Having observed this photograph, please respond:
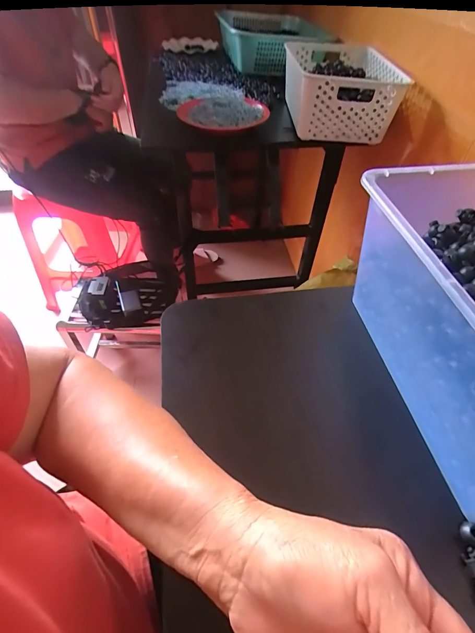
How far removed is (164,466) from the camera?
0.217m

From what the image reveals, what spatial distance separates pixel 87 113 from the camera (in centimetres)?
100.4

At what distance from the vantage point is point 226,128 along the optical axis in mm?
716

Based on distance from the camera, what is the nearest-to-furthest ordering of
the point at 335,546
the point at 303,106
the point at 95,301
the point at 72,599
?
the point at 335,546 → the point at 72,599 → the point at 303,106 → the point at 95,301

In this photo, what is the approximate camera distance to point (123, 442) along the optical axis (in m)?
0.235

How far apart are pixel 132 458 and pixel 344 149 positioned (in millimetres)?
778

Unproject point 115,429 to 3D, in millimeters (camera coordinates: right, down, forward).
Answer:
(-87, 81, 242)

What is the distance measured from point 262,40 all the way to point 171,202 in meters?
0.521

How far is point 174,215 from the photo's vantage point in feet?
3.539

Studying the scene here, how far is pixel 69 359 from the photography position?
0.302 metres

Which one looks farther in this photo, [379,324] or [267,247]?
[267,247]

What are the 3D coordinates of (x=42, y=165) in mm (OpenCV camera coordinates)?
(-545, -423, 945)

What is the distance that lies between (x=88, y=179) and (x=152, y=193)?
0.188m

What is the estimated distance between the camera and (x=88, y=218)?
43.67 inches

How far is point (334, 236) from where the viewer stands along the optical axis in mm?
972

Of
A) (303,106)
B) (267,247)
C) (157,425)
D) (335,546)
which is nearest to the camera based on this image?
(335,546)

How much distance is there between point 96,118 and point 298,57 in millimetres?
601

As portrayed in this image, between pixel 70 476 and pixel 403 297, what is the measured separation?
0.304m

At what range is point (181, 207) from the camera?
1.146 meters

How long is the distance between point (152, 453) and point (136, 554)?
0.215m

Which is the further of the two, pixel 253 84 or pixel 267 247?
pixel 267 247

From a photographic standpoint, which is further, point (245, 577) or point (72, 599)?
point (72, 599)

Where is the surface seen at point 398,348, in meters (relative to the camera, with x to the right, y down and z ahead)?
(0.151, 0.030, 0.317)
